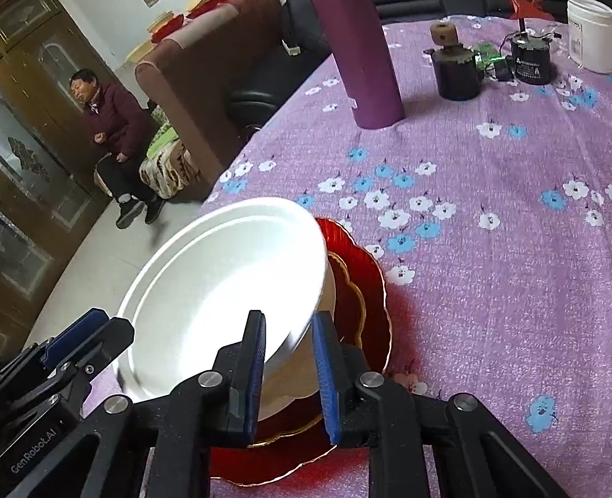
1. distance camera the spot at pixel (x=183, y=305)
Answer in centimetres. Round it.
It's roughly 21 centimetres from the lens.
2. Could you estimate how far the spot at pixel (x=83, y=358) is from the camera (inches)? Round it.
5 inches from the camera.
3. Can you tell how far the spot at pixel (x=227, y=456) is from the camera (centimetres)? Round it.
I'd estimate 16 centimetres.
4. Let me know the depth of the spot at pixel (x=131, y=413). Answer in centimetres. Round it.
Around 6 centimetres.
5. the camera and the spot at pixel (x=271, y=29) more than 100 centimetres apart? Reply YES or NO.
YES.
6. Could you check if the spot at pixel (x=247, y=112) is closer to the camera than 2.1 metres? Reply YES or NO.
YES.
